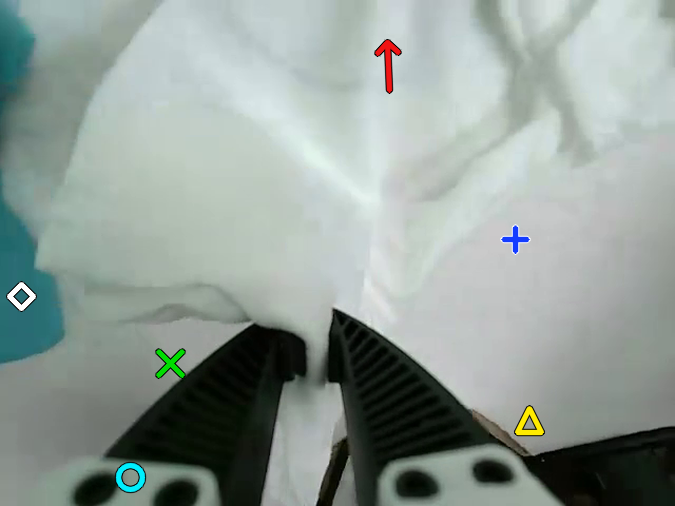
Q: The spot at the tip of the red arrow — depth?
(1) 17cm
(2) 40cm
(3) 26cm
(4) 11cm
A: (1)
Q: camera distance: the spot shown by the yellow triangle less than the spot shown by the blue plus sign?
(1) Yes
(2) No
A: (2)
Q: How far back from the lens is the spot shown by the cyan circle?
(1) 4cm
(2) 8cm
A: (2)
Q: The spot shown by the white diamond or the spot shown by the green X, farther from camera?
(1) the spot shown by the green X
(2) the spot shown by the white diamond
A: (1)
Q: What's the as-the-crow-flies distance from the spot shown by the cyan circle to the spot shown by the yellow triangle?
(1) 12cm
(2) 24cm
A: (2)
